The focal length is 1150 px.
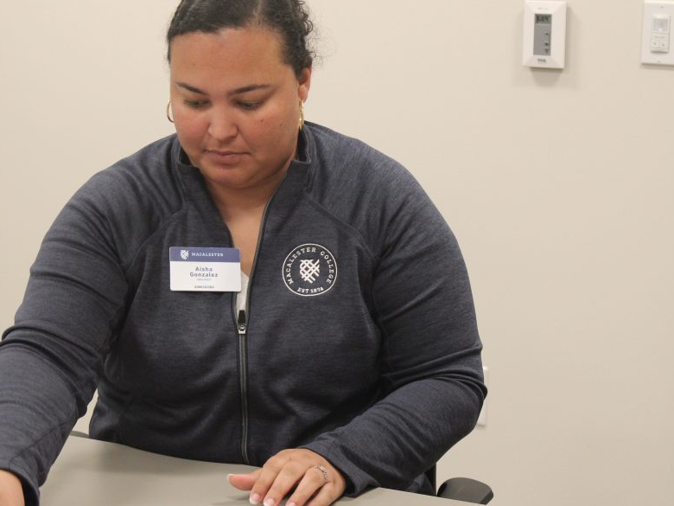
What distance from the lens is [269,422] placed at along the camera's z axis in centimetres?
173

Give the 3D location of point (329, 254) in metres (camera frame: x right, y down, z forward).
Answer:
(-0.01, 0.00, 1.72)

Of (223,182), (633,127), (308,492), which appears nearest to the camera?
(308,492)

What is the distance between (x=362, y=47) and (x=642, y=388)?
1.06 m

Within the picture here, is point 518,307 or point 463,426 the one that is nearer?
point 463,426

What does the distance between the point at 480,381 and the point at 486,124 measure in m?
1.16

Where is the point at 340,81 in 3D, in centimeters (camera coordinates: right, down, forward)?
(1, -43, 291)

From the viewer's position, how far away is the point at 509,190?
2.76m

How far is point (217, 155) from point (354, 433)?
17.8 inches

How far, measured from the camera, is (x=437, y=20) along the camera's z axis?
2.77 metres

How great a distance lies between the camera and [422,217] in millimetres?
1753

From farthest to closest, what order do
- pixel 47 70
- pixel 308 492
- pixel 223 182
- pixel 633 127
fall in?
pixel 47 70 > pixel 633 127 > pixel 223 182 > pixel 308 492

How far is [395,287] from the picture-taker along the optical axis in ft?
5.63

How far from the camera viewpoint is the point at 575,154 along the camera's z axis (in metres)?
2.68

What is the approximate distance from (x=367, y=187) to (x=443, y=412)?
1.19 feet

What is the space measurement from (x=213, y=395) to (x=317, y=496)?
1.02 ft

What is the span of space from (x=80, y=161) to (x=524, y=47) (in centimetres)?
132

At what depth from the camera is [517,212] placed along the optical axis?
2.76 meters

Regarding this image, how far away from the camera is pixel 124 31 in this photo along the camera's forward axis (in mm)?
3155

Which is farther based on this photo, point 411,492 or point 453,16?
point 453,16

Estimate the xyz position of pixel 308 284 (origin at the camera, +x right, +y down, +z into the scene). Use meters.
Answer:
(-0.04, 0.05, 1.71)

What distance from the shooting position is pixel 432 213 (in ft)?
5.82

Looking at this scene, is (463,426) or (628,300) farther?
(628,300)
